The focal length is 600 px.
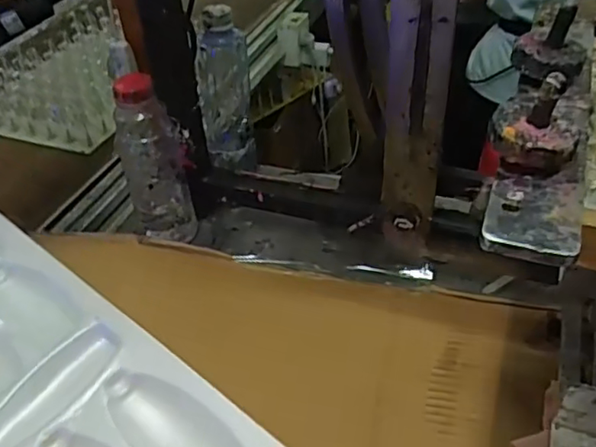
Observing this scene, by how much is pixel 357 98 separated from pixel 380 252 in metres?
0.164

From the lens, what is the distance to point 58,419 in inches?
15.17

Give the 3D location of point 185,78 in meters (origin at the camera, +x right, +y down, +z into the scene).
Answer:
(-0.119, -0.154, 0.636)

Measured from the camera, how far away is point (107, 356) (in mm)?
413

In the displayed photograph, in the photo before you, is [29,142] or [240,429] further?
[29,142]

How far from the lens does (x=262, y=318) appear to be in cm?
56.9

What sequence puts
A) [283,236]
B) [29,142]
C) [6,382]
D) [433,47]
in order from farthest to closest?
1. [29,142]
2. [283,236]
3. [433,47]
4. [6,382]

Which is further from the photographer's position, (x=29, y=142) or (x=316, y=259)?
(x=29, y=142)

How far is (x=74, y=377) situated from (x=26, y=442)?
0.157 ft

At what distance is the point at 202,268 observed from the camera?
62.9 cm

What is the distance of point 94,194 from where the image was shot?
2.753ft

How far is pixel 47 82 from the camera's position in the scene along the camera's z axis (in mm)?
1029

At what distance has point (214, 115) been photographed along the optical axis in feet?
2.258

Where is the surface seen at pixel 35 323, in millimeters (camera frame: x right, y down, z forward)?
(-194, 74, 445)

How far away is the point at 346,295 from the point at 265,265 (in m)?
0.100

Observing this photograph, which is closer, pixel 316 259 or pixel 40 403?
pixel 40 403

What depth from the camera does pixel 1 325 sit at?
0.451 m

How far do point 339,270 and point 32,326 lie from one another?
0.315 meters

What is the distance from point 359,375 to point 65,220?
1.552 ft

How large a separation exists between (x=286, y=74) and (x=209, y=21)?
83.2 centimetres

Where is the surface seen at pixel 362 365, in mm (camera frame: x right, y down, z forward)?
(58, 129, 542)

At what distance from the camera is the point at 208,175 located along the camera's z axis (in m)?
0.693

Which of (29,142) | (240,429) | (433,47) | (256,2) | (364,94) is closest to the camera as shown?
(240,429)
